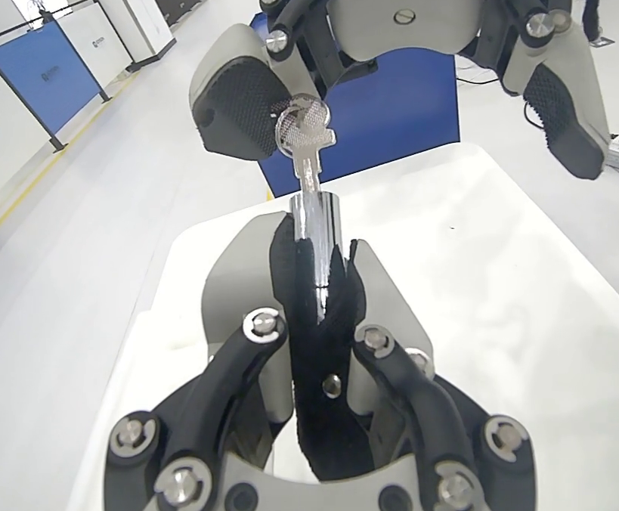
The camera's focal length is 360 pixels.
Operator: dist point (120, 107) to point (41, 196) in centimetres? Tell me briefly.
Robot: Estimated: 183.1 cm.
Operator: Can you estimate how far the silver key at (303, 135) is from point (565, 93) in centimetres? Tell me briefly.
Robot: 8.9 cm or so.
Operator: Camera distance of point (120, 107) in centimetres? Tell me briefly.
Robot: Close to 433.6 cm.
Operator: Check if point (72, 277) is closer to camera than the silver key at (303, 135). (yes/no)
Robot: no
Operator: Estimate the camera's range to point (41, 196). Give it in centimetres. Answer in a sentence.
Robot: The camera is 303.3 cm from point (41, 196).
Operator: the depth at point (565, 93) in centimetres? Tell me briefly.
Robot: Close to 10.8 cm.
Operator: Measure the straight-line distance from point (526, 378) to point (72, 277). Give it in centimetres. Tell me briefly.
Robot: 218.0 cm
